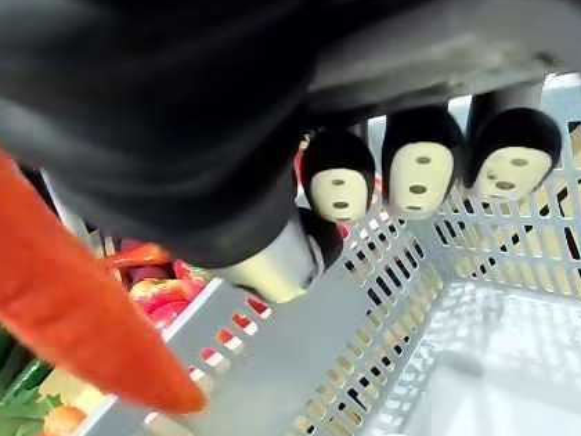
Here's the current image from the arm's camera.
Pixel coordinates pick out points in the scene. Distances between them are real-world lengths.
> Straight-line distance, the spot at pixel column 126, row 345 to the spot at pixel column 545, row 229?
0.26 metres.
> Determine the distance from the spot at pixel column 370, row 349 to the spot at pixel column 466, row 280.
0.11 metres.
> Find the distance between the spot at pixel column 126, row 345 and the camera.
0.12 metres.
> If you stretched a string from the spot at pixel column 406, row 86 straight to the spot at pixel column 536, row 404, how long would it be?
0.27 metres.
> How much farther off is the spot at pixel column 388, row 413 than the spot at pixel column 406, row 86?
0.24 metres.
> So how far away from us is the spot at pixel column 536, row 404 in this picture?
0.25 metres.
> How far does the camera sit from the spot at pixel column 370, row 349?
0.30 metres.
